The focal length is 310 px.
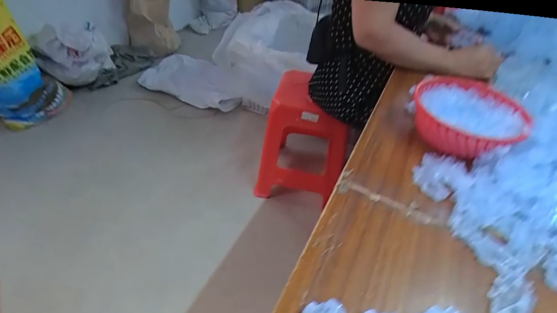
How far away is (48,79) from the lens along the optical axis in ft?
4.73

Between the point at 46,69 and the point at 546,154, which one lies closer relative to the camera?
the point at 546,154

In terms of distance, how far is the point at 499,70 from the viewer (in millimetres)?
804

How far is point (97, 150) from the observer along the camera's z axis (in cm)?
156.4

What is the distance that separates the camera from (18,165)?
1.43 metres

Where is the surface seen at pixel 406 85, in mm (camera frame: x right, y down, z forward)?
(307, -170, 741)

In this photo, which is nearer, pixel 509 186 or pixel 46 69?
pixel 509 186

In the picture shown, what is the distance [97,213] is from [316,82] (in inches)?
48.29

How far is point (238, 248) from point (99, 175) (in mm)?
864

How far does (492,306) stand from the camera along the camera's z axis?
37.7cm

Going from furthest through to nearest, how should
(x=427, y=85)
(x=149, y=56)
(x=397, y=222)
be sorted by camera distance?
(x=149, y=56) → (x=427, y=85) → (x=397, y=222)

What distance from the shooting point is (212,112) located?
5.259 ft

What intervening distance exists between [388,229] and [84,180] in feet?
5.00

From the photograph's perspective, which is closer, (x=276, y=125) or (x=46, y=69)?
(x=276, y=125)

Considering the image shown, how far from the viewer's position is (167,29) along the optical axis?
5.597ft

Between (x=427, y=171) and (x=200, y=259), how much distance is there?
3.070 feet

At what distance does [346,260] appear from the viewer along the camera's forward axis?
0.42 metres

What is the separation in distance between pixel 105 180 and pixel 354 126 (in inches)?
49.15

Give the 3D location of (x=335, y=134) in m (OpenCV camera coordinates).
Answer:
(0.193, -0.073, 1.048)

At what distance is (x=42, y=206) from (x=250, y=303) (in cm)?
110.4

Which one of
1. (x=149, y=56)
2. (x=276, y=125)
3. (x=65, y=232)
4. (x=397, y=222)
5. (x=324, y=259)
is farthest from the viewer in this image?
(x=149, y=56)

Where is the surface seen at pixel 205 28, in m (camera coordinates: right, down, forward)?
(-0.427, -0.754, 1.818)

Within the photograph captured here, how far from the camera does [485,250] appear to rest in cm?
42.8
